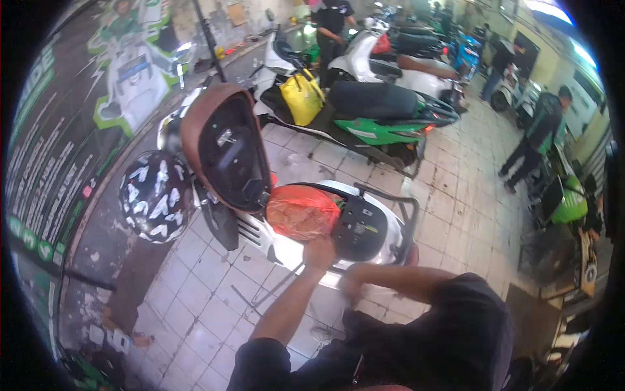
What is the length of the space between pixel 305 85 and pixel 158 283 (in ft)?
7.220

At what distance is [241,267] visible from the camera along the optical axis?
1445 millimetres

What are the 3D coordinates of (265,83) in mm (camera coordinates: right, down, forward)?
(-373, -857, 1372)

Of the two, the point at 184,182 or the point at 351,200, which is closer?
the point at 184,182

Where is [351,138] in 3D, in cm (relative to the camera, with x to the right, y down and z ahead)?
(30.1, -43.2, 154.1)

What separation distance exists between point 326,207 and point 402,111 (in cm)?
89.7

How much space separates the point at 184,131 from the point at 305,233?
1.840 ft

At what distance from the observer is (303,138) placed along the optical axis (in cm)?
195.1

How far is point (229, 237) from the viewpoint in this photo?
1020mm

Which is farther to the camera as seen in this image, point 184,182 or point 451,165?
point 451,165

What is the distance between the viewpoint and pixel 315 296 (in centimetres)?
140.0

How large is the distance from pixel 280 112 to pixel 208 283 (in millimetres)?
1607

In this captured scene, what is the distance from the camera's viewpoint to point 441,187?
1.741 metres

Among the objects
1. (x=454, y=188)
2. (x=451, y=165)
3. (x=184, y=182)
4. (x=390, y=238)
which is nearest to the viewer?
(x=184, y=182)

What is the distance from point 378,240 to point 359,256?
3.73 inches

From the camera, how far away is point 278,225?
800 millimetres

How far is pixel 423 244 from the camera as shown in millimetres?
1421

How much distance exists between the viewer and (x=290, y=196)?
845 mm

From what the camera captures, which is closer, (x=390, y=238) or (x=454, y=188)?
(x=390, y=238)

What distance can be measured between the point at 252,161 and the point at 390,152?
3.727 ft

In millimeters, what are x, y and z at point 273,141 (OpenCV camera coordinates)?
(-407, -520, 1963)

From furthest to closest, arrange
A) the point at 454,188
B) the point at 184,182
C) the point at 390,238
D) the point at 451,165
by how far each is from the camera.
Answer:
1. the point at 451,165
2. the point at 454,188
3. the point at 390,238
4. the point at 184,182

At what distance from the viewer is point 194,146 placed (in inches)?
18.31
